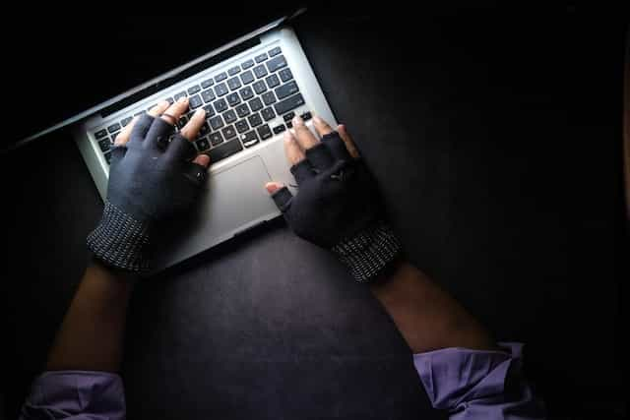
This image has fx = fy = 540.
Tell me the distance from the viewpoint to the glove cuff at <120, 241>. Reply in plain English.
The glove cuff at <120, 241> sits about 702 mm away.
Which one is more in the foreground, the surface at <277, 8> or the laptop keyboard at <233, 107>? Reply in plain English.
That would be the surface at <277, 8>.
What's the z-distance of the surface at <525, 38> from the camera? Reply in plain English.
Depth: 695 mm.
From where this photo was taken, how far away is the black glove at <145, 193>? Reply in plain English.
It's about 694 mm away.
